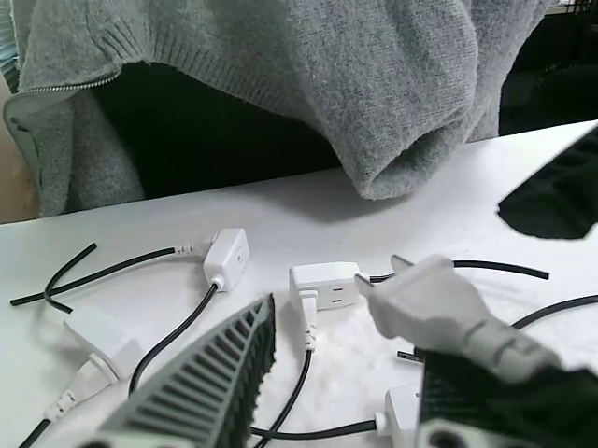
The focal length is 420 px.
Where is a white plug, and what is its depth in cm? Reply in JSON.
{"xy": [227, 259], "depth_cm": 27.3}
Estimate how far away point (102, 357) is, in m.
0.228
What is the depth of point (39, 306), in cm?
27.3
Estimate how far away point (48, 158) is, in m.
0.369
